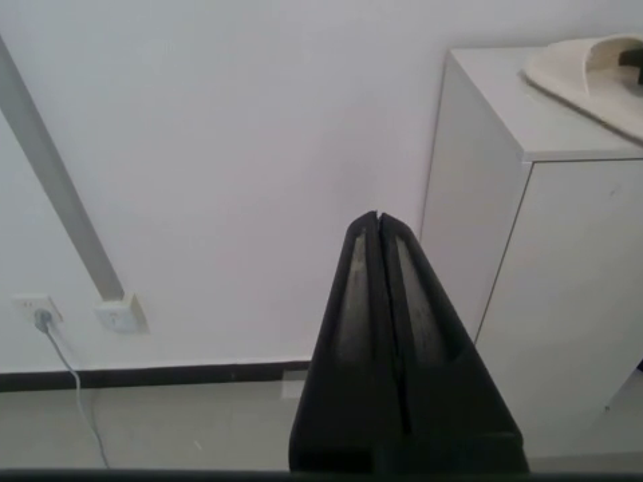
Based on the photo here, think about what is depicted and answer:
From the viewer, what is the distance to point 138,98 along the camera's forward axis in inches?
24.40

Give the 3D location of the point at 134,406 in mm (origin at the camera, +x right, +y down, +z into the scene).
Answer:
(-438, 388, 1047)

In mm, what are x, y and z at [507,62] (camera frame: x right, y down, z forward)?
(225, -217, 524)

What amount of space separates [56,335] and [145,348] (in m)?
0.179

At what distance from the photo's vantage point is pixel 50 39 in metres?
0.569

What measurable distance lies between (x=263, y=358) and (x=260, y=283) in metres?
0.254

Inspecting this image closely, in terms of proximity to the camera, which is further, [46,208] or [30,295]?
[30,295]

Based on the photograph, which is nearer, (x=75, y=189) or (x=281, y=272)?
(x=75, y=189)

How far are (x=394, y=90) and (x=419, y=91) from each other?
1.42 inches

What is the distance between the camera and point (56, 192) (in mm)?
695

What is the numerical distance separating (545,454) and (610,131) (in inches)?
27.07

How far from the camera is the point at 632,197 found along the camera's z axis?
38.3cm

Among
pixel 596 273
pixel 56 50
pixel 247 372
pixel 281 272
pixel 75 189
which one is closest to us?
pixel 596 273

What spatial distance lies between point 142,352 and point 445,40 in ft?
2.882

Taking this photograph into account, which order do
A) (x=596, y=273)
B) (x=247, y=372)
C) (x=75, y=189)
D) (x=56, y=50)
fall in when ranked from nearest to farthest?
(x=596, y=273) → (x=56, y=50) → (x=75, y=189) → (x=247, y=372)

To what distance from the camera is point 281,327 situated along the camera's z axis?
961 mm

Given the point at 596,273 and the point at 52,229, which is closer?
the point at 596,273

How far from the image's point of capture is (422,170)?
0.701 m

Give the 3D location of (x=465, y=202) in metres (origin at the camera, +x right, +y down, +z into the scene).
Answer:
(0.174, -0.046, 0.526)

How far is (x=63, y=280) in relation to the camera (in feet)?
2.784

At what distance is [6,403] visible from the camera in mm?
1060

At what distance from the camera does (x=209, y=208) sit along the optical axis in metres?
0.743

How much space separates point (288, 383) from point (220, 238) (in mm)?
463
